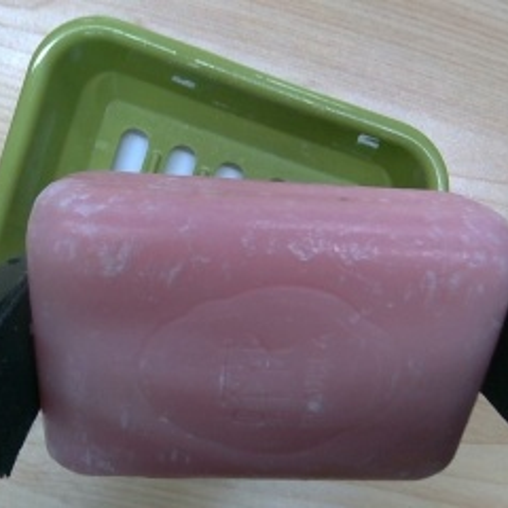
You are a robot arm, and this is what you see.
Who's farther from the camera here, the green soap dish or the pink soap?
Answer: Of the green soap dish and the pink soap, the more distant from the viewpoint is the green soap dish.
Does the pink soap have a width larger than 2 cm? Answer yes or no.
Answer: yes
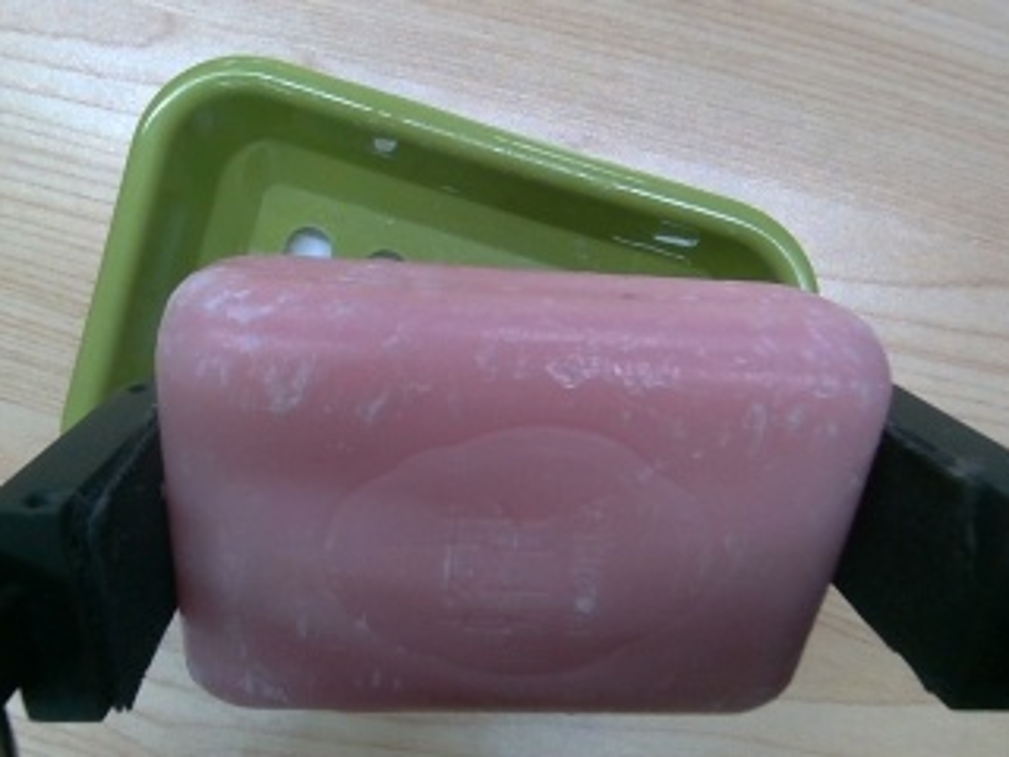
Who's farther from the camera here, the pink soap or the green soap dish?
Answer: Of the pink soap and the green soap dish, the more distant from the viewpoint is the green soap dish.
